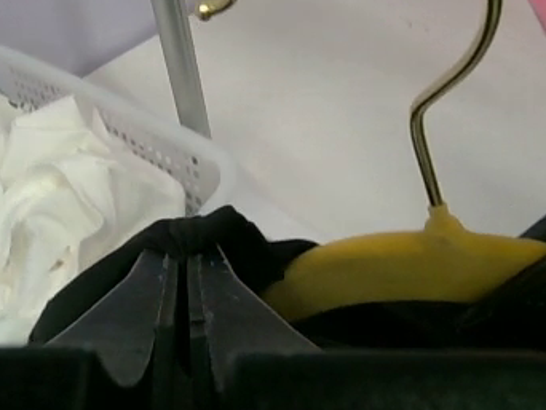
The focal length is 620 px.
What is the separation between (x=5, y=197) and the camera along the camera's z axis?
0.428 m

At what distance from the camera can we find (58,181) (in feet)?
1.372

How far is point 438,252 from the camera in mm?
147

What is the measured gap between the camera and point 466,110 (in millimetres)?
599

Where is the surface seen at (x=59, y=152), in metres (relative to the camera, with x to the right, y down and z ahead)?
(-0.157, -0.039, 0.443)

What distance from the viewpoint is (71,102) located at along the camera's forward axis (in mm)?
469

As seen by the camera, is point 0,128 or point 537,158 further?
point 537,158

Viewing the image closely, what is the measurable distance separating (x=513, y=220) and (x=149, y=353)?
1.628 ft

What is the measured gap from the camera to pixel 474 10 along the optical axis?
683 mm

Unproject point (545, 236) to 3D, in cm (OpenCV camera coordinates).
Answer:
(5.8, 0.7, 14.3)

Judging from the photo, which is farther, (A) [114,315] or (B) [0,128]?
(B) [0,128]

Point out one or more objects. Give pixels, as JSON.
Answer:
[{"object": "yellow hanger", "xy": [403, 260]}]

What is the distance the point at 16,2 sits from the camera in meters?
0.597

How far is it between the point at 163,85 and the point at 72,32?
11.8cm

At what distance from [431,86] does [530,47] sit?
17.0 centimetres

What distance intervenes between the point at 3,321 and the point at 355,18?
1.657 feet

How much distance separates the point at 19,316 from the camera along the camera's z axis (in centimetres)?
37.3

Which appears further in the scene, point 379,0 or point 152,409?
point 379,0
